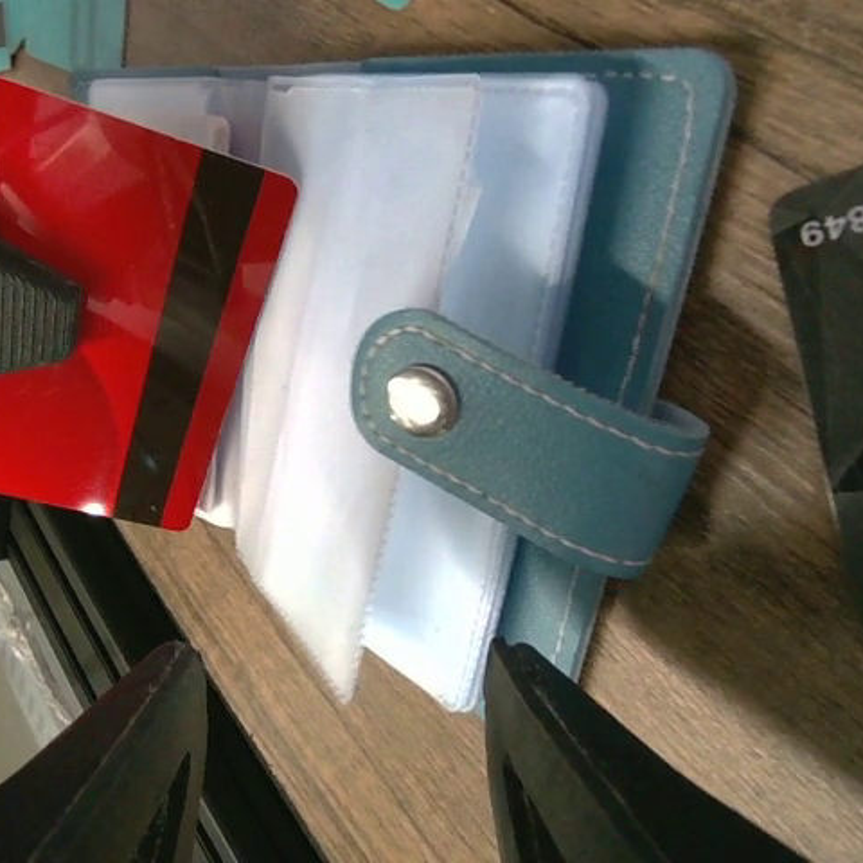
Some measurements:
To give the black card at pixel (842, 232) more sideways clearance from the red credit card at pixel (166, 225), which way should the black card at pixel (842, 232) be slid in the image, right or left?
right
Tallying items from right to left across the image, does the red credit card at pixel (166, 225) get tallied before the black card at pixel (842, 232)?
no
Would the red credit card at pixel (166, 225) take up more of the picture if it were relocated to the black card at pixel (842, 232)'s position?
yes
Sorting objects by depth in ascending order, with depth measured from the camera, which comes last, the black card at pixel (842, 232) or the red credit card at pixel (166, 225)?
the red credit card
